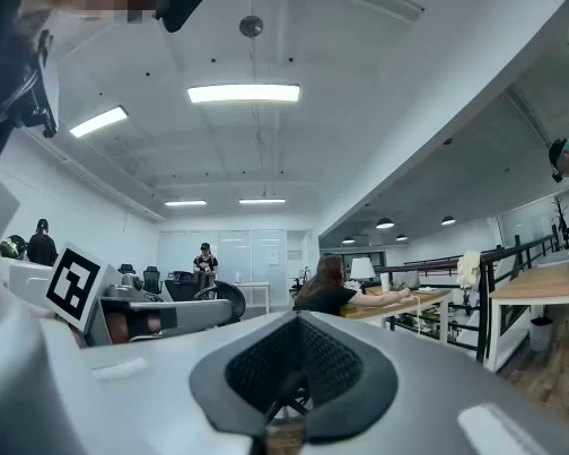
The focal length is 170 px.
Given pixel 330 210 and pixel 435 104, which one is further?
pixel 330 210

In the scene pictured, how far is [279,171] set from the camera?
4.51 metres

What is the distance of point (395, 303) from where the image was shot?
99.7 cm

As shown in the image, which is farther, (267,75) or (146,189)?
(146,189)

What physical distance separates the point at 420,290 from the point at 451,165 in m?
4.31

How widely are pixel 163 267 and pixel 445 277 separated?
972.3cm

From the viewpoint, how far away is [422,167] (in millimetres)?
3472

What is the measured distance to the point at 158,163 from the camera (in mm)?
3825

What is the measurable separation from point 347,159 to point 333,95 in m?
1.26

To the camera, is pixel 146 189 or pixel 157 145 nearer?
pixel 157 145

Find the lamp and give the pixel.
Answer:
(362,268)

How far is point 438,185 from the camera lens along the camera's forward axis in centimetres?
409.0

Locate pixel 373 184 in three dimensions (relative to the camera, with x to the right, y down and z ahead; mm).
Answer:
(1309, -644, 2283)

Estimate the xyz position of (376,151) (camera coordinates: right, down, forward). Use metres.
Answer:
(1.333, -1.121, 2.160)

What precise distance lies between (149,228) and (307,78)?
597.8 centimetres

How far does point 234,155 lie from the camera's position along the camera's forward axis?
384.9 cm

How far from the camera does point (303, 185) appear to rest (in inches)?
198.65

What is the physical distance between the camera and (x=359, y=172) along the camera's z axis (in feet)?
8.86
